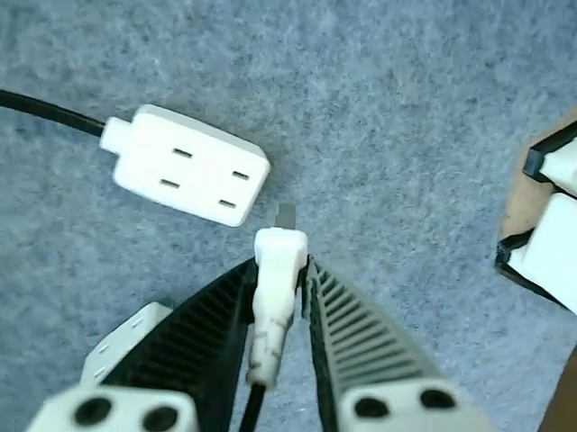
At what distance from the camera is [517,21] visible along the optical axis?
0.164m

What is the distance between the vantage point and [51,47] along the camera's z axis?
0.136 metres

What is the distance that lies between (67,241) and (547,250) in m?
0.206

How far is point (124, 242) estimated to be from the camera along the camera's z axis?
6.76 inches

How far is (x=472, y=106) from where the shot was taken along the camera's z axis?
0.581 feet

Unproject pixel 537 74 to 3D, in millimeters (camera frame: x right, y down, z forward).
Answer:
(108, -62, 177)

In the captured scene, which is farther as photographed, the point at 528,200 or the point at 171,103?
the point at 528,200

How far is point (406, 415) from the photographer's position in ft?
0.235

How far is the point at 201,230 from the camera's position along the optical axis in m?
0.177

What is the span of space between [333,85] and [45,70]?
0.102m

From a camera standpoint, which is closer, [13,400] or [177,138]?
[177,138]

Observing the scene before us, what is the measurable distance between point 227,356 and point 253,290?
1.13 inches

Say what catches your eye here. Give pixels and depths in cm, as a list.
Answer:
- white two-prong plug (272, 298): 11.7 cm
- white outlet socket (191, 167): 14.2 cm

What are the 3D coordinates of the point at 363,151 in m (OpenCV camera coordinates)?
(0.033, -0.028, 0.176)

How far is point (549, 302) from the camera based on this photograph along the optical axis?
0.810 ft

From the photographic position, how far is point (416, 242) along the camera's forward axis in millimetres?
204

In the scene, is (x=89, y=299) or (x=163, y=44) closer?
(x=163, y=44)

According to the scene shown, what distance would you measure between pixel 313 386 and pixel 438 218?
0.120m
